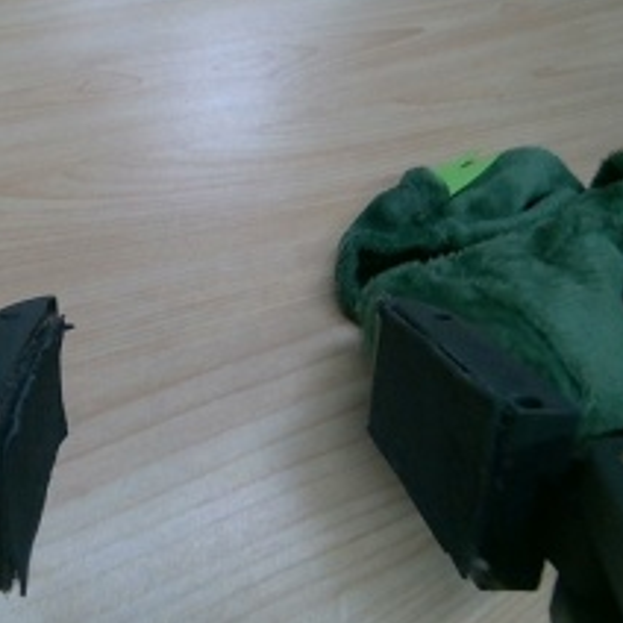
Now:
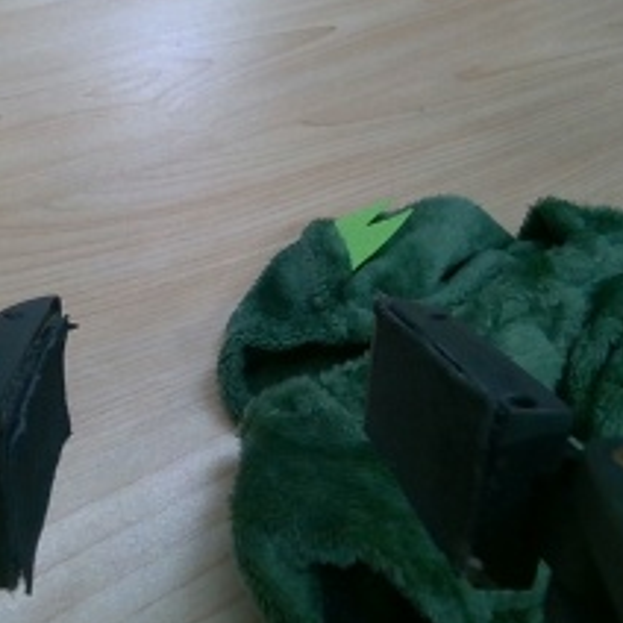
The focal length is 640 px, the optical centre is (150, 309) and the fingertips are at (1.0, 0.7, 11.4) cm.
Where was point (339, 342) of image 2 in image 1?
[440, 246]
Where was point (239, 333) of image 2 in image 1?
[355, 239]
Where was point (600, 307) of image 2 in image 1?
out of view
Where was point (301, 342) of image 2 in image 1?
[408, 246]
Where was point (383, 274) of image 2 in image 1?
[476, 199]
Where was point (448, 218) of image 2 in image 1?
[531, 161]
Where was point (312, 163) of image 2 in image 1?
[406, 131]
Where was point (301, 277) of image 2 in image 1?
[404, 204]
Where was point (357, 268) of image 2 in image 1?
[454, 194]
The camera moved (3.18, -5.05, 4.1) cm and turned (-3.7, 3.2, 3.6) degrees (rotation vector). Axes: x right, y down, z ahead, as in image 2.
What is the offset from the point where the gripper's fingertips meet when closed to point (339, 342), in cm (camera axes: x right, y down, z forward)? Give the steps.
In image 1: (440, 246)
Lens distortion: small
Corrected for the turn = (440, 246) rotated by (3.7, -3.2, -3.6) degrees = (395, 189)
Shift in y = 189 - 342 = -153 px
Pixels from centre = 189 - 309 = -120 px
Depth = (focal length * move down - pixels from centre * move ahead) / shift = (640 * (-5.05) - (-120) * 4.1) / (-153) = (-3232 - (-492)) / (-153) = -2740 / (-153) = 17.9 cm
Right of the camera = (x - centre x) * depth / focal length = (339 - 150) * 17.9 / 640 = 5.3 cm
Down from the camera = (y - centre y) * depth / focal length = (342 - 309) * 17.9 / 640 = 0.9 cm
Offset = (right, down, depth) - fingertips = (5.3, 0.9, 17.9) - (1.0, 0.7, 11.4) = (4.3, 0.2, 6.5) cm
Between the fingers? no
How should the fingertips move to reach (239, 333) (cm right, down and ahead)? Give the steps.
In image 1: (355, 239)
Lens distortion: small
Corrected for the turn = (355, 239) rotated by (3.7, -3.2, -3.6) degrees = (312, 187)
Shift in y = 187 - 333 = -146 px
Pixels from centre = 187 - 309 = -122 px
Depth = (focal length * move down - pixels from centre * move ahead) / shift = (640 * (-5.05) - (-122) * 4.1) / (-146) = (-3232 - (-500.2)) / (-146) = -2731.8 / (-146) = 18.7 cm
Right of the camera = (x - centre x) * depth / focal length = (239 - 150) * 18.7 / 640 = 2.6 cm
Down from the camera = (y - centre y) * depth / focal length = (333 - 309) * 18.7 / 640 = 0.7 cm
Offset = (right, down, depth) - fingertips = (2.6, 0.7, 18.7) - (1.0, 0.7, 11.4) = (1.6, 0.0, 7.3) cm
Between the fingers? no
